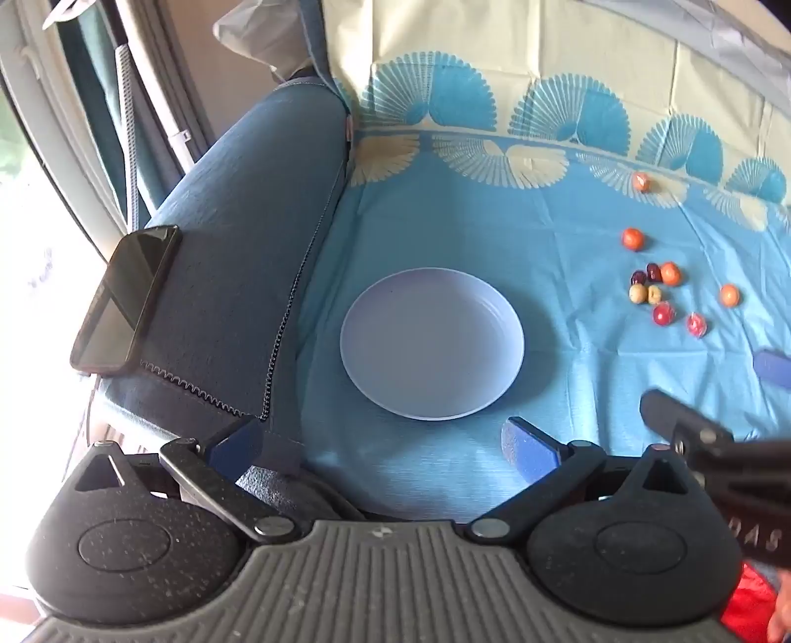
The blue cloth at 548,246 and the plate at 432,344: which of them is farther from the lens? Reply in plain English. My answer is the blue cloth.
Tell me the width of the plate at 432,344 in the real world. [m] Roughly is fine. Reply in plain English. About 0.19 meters, judging by the image.
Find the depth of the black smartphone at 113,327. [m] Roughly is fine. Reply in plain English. Around 0.24 meters.
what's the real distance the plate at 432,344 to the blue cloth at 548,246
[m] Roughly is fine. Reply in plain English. roughly 0.24 meters
